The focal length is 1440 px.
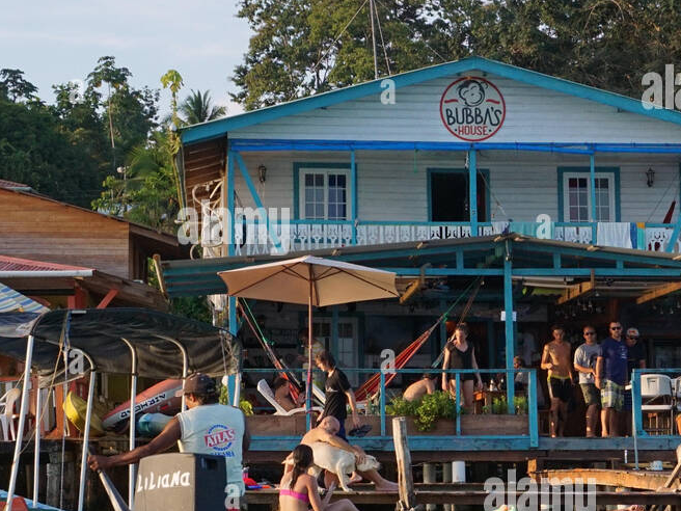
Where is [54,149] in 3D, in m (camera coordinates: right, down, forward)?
(-9.93, -3.71, 49.62)

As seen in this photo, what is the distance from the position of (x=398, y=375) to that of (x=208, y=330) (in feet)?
39.0

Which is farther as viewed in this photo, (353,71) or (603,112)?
(353,71)

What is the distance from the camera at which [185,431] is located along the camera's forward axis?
1161 centimetres

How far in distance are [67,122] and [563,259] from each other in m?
36.8

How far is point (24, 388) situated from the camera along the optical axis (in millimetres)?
10946

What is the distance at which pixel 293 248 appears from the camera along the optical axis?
24872 millimetres

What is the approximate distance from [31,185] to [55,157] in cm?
243

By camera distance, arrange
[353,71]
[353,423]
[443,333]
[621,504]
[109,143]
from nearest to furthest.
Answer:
[621,504], [353,423], [443,333], [353,71], [109,143]

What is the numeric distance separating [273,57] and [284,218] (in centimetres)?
2062

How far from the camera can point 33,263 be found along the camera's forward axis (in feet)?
75.0

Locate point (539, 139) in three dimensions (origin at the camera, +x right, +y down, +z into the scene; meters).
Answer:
(3.58, -2.09, 26.42)

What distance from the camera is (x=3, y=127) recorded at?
48.4 meters

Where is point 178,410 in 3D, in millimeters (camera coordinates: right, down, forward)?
(-2374, 2271, 20961)

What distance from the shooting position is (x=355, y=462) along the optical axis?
53.2 feet

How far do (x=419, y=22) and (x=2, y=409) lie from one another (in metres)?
27.2

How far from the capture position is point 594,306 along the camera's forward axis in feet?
86.8

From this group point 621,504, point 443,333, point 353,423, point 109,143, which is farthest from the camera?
point 109,143

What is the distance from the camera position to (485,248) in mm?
21896

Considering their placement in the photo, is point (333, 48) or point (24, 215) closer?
point (24, 215)

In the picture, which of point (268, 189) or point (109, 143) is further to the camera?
point (109, 143)

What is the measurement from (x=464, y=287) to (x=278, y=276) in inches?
263

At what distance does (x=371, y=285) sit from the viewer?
1989 cm
